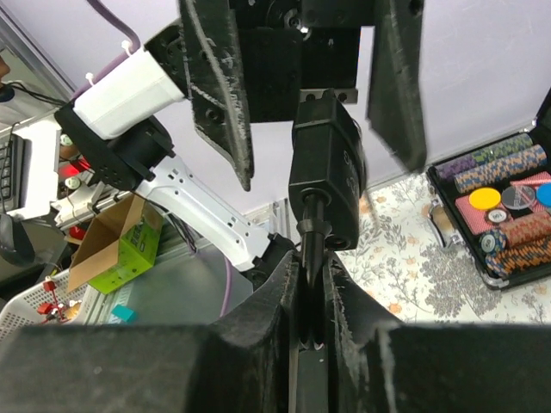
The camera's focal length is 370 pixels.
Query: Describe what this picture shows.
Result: A wrist camera looks past a black gripper at a white and black robot arm, with a case of poker chips on a floral surface to the right and a green box and white basket to the left.
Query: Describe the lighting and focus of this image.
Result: Evenly lit, mostly sharp, gripper slightly blurred
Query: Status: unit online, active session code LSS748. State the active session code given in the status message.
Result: The active session code is LSS748.
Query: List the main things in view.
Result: Robot arm, black gripper, poker chip case, floral cloth, green box, white basket
